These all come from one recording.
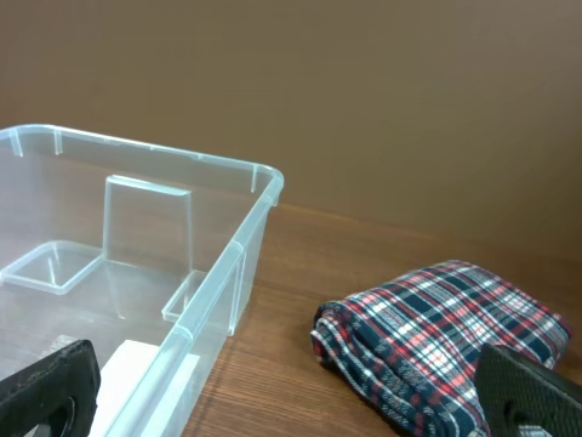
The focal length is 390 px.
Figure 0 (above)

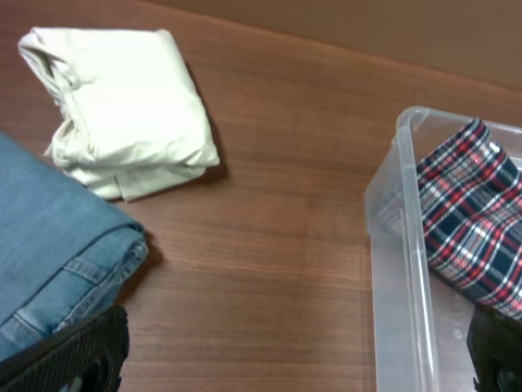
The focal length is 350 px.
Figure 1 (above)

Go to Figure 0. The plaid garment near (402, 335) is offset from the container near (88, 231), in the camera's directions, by 31 centimeters to the right, 8 centimeters down and 10 centimeters back.
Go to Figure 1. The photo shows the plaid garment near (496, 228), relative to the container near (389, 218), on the right.
